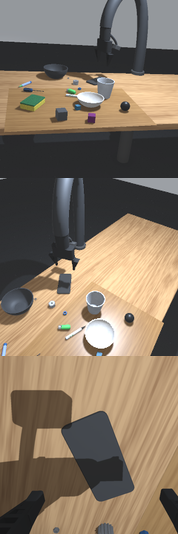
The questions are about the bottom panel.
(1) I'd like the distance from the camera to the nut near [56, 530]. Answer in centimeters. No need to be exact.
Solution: about 25 centimetres
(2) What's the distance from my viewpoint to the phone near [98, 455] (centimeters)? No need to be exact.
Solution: about 19 centimetres
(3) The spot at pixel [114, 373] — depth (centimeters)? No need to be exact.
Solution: about 16 centimetres
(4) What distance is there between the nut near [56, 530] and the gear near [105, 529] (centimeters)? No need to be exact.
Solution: about 9 centimetres
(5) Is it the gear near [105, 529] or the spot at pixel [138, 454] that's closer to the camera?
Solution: the spot at pixel [138, 454]
